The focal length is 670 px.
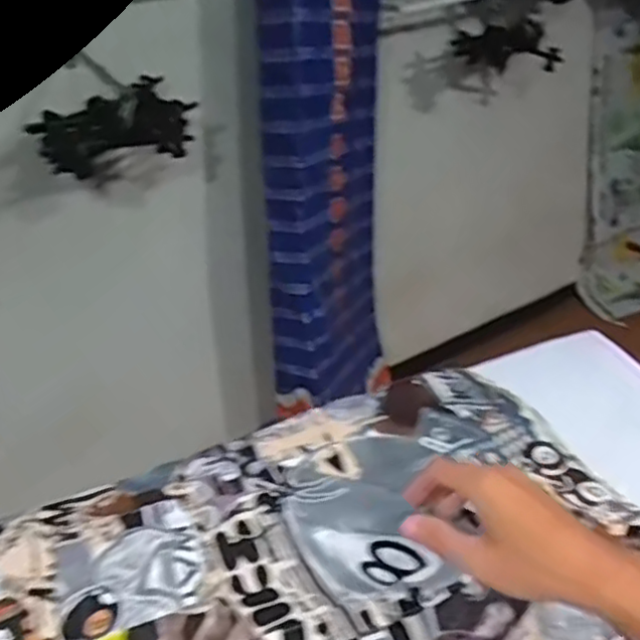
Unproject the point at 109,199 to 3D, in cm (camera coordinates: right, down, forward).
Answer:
(-48.9, -27.9, 155.4)

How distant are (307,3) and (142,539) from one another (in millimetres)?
1164

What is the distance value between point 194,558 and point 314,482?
0.126 metres

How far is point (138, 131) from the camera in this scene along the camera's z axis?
1.285m

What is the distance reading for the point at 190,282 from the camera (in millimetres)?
1703

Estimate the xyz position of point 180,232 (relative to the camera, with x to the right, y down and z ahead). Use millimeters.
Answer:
(-345, -215, 1656)

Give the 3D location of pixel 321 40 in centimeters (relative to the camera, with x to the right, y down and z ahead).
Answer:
(0.3, -59.9, 143.6)

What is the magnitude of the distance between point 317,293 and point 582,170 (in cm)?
115.3

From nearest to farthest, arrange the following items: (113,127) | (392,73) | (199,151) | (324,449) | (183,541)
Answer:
1. (183,541)
2. (324,449)
3. (113,127)
4. (199,151)
5. (392,73)

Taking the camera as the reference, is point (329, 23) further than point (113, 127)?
Yes

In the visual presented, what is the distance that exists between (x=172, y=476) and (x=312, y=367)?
102.0 centimetres

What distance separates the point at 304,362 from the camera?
5.361 feet

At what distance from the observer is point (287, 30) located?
1393 mm

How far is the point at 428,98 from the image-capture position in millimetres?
1961

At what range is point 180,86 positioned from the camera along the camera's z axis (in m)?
1.561

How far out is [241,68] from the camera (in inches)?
63.40

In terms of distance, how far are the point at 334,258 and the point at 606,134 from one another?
1.238m

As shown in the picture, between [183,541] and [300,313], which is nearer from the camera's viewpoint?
[183,541]

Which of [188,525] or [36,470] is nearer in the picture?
[188,525]

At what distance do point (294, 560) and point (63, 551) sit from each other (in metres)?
0.196

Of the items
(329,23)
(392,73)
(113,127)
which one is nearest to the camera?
(113,127)

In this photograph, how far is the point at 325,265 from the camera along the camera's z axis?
165.6cm

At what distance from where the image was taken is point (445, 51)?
1.842m
